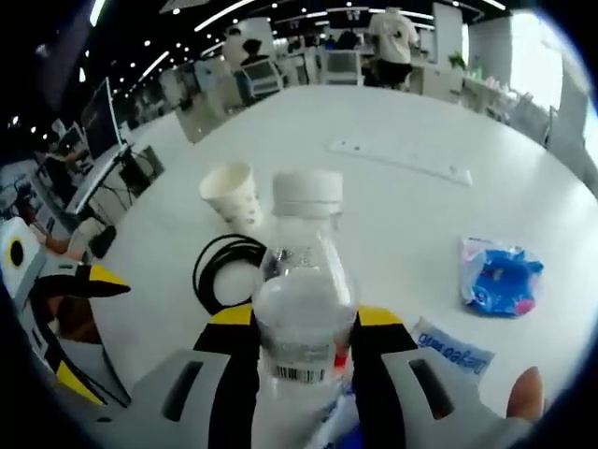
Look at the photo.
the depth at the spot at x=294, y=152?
389mm
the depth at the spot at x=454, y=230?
213mm
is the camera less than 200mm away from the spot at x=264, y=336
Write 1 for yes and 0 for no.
1
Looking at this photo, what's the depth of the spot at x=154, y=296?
219mm
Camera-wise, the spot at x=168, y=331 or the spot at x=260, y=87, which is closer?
the spot at x=168, y=331
